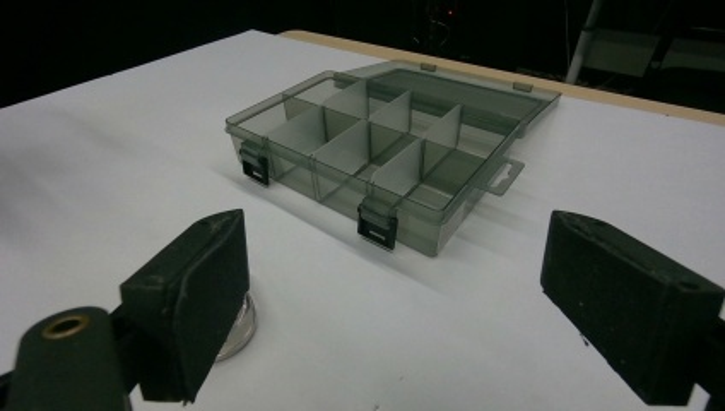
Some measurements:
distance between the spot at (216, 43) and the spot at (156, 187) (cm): 38
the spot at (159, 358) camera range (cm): 6
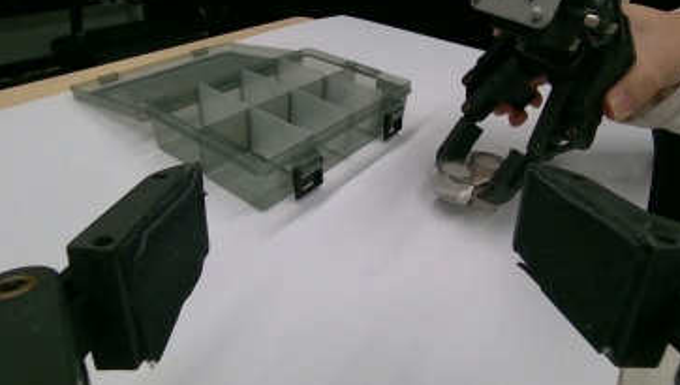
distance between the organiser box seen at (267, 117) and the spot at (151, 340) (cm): 24
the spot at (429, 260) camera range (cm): 26
